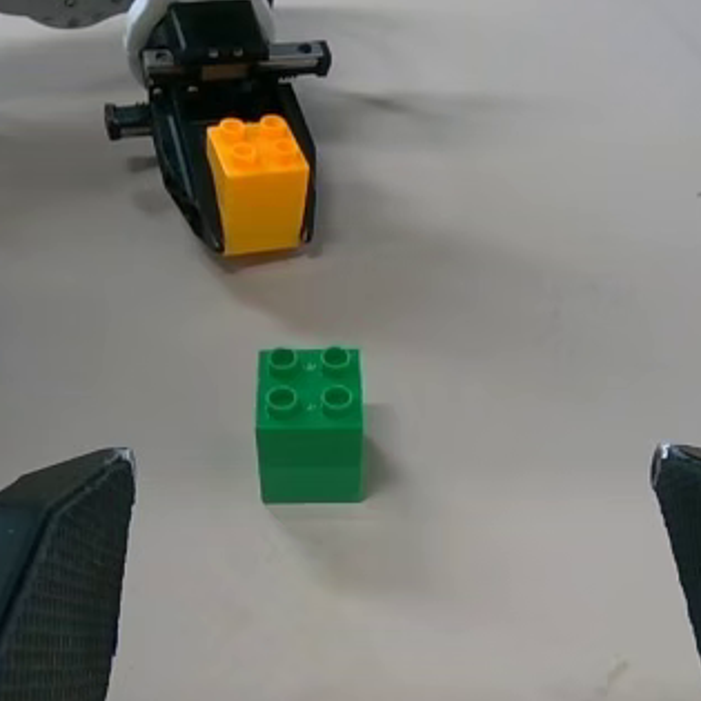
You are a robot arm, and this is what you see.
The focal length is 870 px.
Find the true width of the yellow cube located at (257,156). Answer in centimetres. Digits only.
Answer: 3.1
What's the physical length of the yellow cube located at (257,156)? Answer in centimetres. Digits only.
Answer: 4.4
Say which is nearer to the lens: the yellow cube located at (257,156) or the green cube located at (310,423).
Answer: green cube
